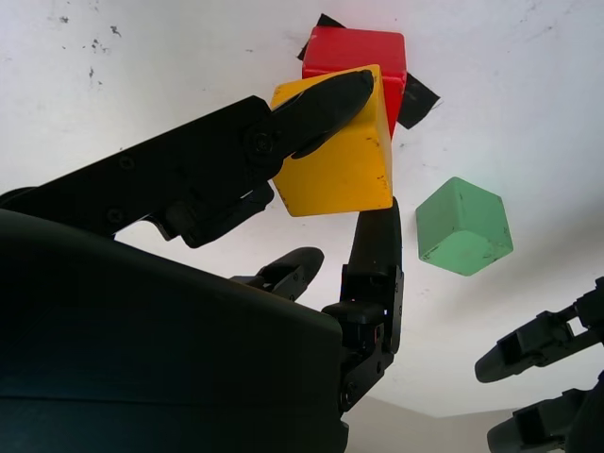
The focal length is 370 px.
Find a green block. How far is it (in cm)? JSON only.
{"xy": [461, 226], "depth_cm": 24.2}
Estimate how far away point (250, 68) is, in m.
0.223
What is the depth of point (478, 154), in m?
0.251
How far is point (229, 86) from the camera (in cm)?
23.5
